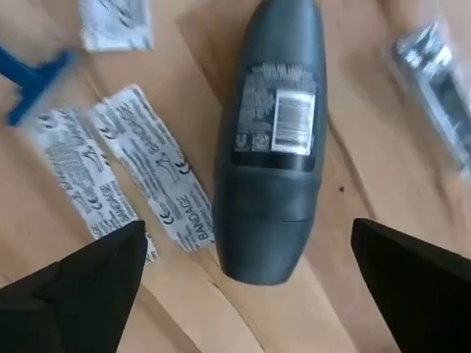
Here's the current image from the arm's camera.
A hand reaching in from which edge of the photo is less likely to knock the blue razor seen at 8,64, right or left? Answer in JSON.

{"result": "right"}

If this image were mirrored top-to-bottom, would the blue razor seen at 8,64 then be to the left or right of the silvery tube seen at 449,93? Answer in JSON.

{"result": "left"}

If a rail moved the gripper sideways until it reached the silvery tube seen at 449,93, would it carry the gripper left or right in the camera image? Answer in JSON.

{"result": "right"}

